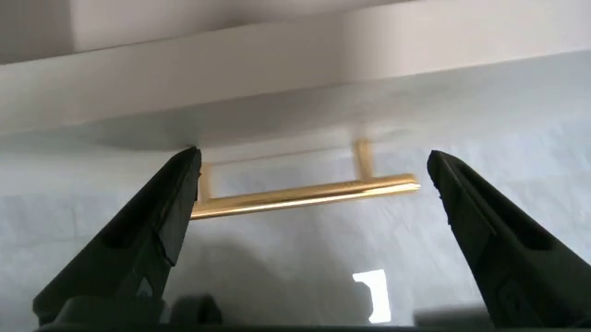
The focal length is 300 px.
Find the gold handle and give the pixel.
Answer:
(305, 193)

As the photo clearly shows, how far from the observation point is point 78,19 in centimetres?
26.4

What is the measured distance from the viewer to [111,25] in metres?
0.266

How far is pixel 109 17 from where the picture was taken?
268 mm
